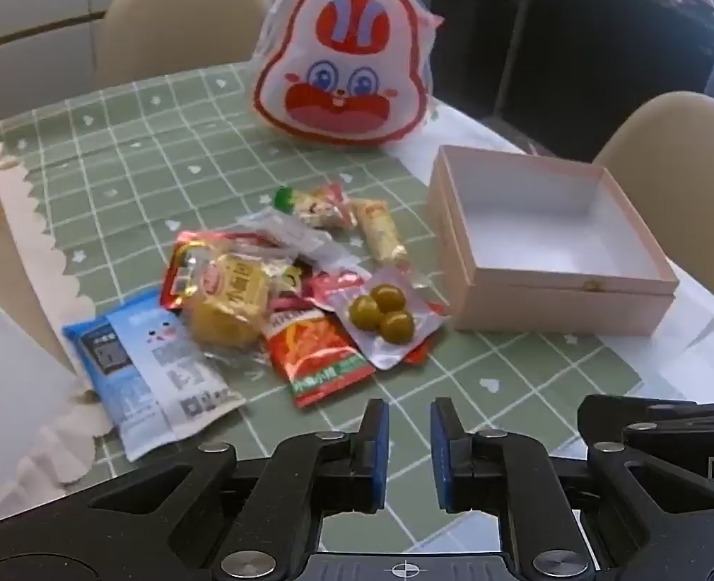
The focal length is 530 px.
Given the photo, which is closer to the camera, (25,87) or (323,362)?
(323,362)

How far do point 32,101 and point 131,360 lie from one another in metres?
1.23

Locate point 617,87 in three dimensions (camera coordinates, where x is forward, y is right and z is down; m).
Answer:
(2.013, 1.138, -0.902)

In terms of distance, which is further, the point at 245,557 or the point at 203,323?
the point at 203,323

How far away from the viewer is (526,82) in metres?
2.47

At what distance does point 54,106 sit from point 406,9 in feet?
1.60

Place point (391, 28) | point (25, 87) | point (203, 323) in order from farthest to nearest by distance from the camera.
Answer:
point (25, 87) > point (391, 28) > point (203, 323)

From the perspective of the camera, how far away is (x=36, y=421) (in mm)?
310

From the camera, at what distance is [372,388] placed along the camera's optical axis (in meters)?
0.39

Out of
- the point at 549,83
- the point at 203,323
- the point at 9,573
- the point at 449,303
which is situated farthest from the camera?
the point at 549,83

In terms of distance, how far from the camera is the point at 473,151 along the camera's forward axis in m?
0.54

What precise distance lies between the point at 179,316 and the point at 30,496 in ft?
0.61

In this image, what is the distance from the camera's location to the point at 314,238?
18.70 inches

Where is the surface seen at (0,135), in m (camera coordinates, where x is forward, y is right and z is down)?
(0.580, -0.492, -0.206)

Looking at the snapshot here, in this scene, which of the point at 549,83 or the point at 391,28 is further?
the point at 549,83

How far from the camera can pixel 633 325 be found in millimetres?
442

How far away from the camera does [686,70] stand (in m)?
1.68

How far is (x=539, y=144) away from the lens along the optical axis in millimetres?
2547

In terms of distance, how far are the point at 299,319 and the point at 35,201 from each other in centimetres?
36.1

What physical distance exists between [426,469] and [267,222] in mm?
262

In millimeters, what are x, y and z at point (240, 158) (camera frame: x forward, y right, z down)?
(609, -140, -156)

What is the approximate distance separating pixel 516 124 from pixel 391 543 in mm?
2689

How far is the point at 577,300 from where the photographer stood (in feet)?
1.38
